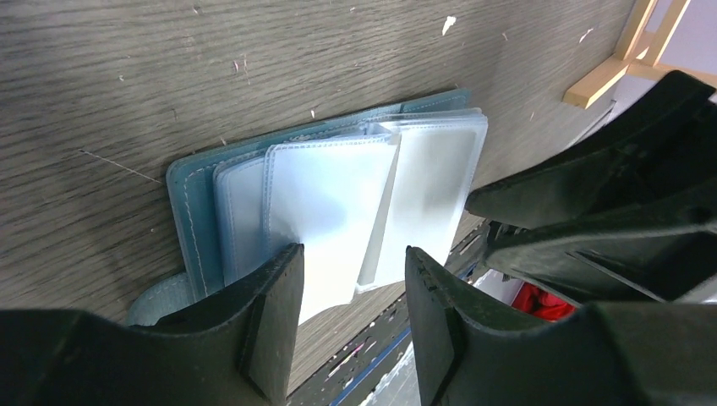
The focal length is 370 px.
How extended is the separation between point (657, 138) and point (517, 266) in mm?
97

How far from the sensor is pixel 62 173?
83 millimetres

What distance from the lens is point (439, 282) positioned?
0.10 m

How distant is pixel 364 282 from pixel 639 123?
0.524 ft

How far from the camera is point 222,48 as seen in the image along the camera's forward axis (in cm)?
9.6

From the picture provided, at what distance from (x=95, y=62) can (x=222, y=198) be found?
0.05 m

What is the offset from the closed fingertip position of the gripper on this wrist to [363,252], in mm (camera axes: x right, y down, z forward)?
(5, 5, 31)

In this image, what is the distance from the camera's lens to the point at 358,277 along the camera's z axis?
19.0cm

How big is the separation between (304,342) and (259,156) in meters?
0.13

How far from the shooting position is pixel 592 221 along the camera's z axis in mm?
155

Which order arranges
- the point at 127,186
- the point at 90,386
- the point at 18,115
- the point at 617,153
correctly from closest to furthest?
the point at 90,386 → the point at 18,115 → the point at 127,186 → the point at 617,153

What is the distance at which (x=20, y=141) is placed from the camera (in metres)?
0.07

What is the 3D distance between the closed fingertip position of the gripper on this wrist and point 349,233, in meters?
0.02

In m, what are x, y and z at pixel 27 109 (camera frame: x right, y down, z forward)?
(-0.067, -0.019, 0.073)

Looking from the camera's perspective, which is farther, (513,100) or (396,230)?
(513,100)

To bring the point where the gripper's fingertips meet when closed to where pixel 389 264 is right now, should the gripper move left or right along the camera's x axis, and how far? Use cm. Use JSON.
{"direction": "right", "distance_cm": 2.0}

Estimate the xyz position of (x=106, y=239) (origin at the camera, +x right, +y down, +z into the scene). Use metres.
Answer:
(-0.067, 0.009, 0.097)

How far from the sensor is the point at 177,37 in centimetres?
8.7

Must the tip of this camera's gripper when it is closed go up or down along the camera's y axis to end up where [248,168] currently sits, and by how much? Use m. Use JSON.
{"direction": "up", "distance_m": 0.029}

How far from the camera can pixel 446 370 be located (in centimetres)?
7.7

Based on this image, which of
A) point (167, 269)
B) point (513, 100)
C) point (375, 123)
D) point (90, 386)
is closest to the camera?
point (90, 386)

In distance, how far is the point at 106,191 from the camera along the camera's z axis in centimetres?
9.1

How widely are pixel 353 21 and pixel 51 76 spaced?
0.09 m

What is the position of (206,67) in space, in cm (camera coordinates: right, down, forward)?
(-4.0, -3.6, 9.5)

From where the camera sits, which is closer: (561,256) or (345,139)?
(345,139)

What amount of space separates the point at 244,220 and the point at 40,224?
0.169ft

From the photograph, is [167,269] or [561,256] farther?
[561,256]
